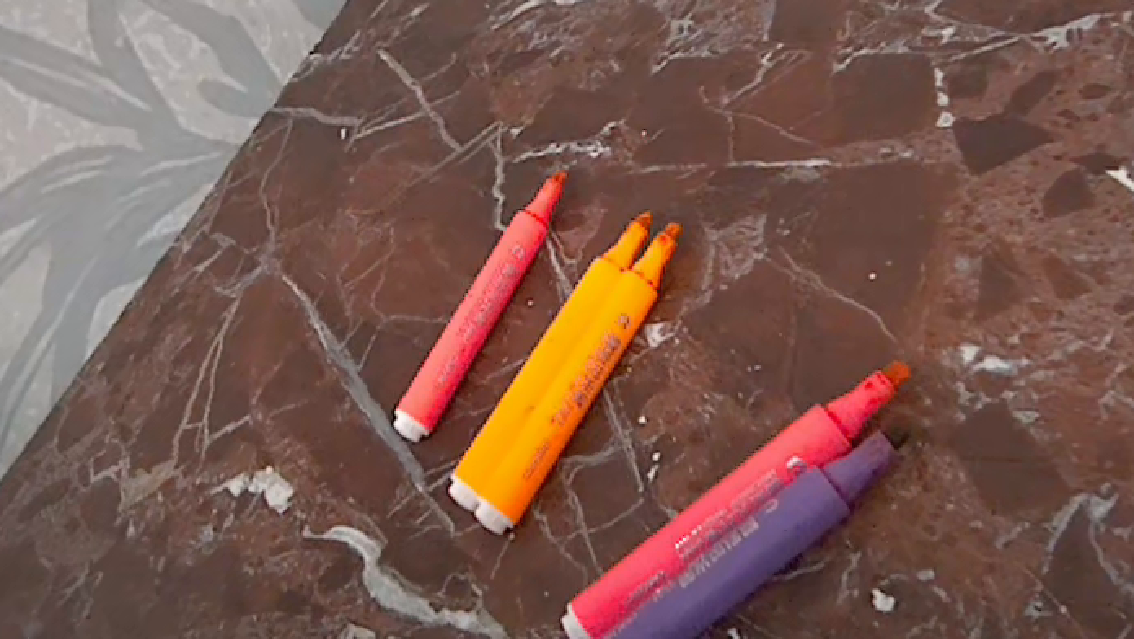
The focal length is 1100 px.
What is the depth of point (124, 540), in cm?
50.9
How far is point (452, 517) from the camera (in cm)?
39.9
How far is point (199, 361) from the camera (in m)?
0.568
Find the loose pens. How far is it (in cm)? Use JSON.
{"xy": [564, 378], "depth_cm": 38.8}
